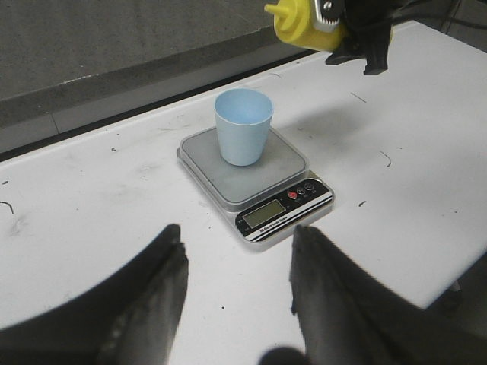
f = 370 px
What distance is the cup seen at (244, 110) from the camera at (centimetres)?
50cm.

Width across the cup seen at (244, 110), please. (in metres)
0.07m.

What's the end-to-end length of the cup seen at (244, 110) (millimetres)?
100mm.

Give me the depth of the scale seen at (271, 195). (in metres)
0.49m.

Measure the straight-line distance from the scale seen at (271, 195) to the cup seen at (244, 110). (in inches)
5in.

